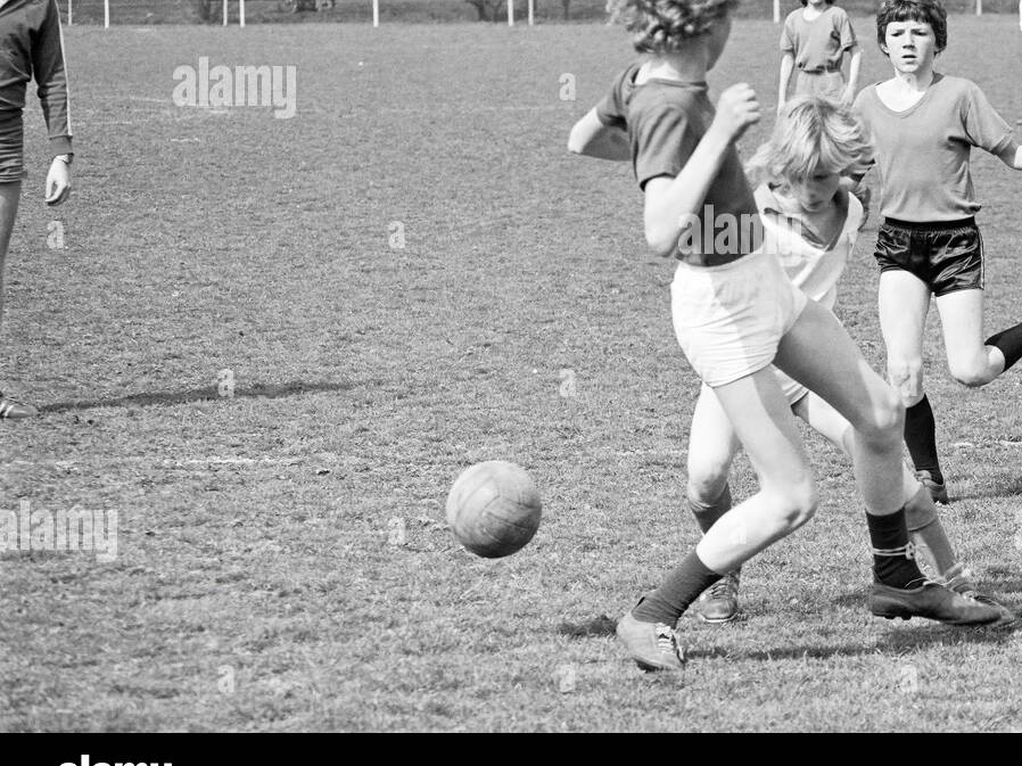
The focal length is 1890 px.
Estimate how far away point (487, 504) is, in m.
5.547
